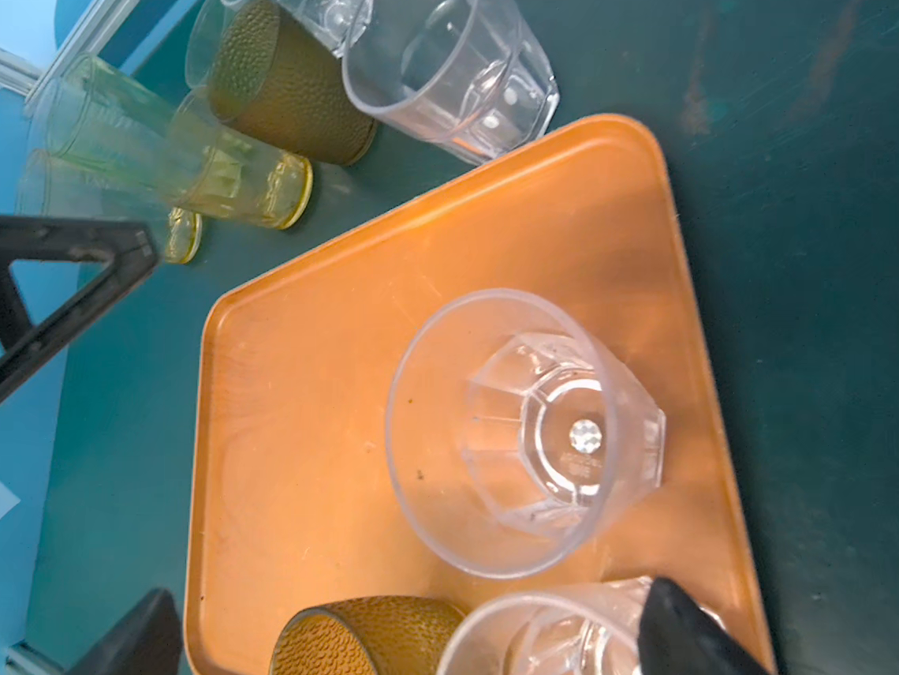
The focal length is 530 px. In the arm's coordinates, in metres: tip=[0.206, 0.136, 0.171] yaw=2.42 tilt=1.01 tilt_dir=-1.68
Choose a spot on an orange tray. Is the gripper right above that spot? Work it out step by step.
Orange tray: at (557, 221)
Going straight down, the gripper lands at: (568, 567)
Offset right in the image ≈ -0.032 m
Offset up in the image ≈ 0.139 m
Image right, in the arm's axes = (cos(yaw), sin(yaw)) = (cos(2.42), sin(2.42)) = (-0.751, 0.661)
Image up, in the arm's axes = (-sin(yaw), cos(yaw)) = (-0.661, -0.751)
Move = offset right × image right + offset up × image up = -0.032 × (-0.751, 0.661) + 0.139 × (-0.661, -0.751) = (-0.068, -0.126) m
Target = tip + move = (0.206, 0.136) + (-0.068, -0.126) = (0.138, 0.010) m
Distance to move = √((-0.068)² + (-0.126)²) = 0.143 m
Lined up (within 0.02 m)? 0.143 ≥ 0.02, so no
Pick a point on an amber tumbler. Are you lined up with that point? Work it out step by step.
Amber tumbler: at (278, 96)
Going straight down, the gripper lands at: (568, 567)
Offset right in the image ≈ -0.159 m
Offset up in the image ≈ 0.226 m
Image right, in the arm's axes = (cos(yaw), sin(yaw)) = (cos(2.42), sin(2.42)) = (-0.751, 0.661)
Image up, in the arm's axes = (-sin(yaw), cos(yaw)) = (-0.661, -0.751)
Move = offset right × image right + offset up × image up = -0.159 × (-0.751, 0.661) + 0.226 × (-0.661, -0.751) = (-0.030, -0.275) m
Target = tip + move = (0.206, 0.136) + (-0.030, -0.275) = (0.176, -0.139) m
Distance to move = √((-0.030)² + (-0.275)²) = 0.277 m
Lined up (within 0.02 m)? 0.277 ≥ 0.02, so no
